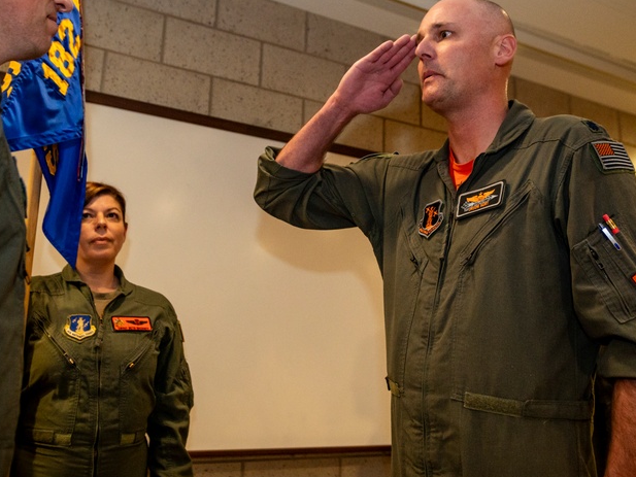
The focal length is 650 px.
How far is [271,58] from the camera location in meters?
3.19

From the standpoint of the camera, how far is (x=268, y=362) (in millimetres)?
2920

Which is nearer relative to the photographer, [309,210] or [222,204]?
[309,210]

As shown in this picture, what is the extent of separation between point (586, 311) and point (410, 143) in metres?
2.42

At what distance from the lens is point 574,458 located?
1.25 meters

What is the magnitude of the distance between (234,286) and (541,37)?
2200mm

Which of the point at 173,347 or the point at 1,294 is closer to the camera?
the point at 1,294

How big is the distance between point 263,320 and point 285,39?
141cm

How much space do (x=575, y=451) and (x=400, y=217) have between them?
66 centimetres

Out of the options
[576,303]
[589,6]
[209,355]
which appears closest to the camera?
[576,303]

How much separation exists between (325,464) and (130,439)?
1156 millimetres

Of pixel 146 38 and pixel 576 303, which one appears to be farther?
pixel 146 38

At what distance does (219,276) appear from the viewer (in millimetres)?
2861

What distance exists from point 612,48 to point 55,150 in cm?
321

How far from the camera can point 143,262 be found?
2.68 meters

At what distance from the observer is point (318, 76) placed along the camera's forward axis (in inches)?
131

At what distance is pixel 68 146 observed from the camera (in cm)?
190

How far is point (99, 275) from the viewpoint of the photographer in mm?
2335

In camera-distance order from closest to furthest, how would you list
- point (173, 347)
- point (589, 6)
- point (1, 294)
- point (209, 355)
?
point (1, 294) → point (173, 347) → point (209, 355) → point (589, 6)

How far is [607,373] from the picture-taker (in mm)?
1241

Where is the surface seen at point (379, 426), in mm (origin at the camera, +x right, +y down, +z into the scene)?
(296, 899, 3191)

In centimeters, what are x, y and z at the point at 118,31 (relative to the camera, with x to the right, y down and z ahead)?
(-87, -90, 279)

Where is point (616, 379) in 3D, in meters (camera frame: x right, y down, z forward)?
(0.57, 0.27, 1.26)
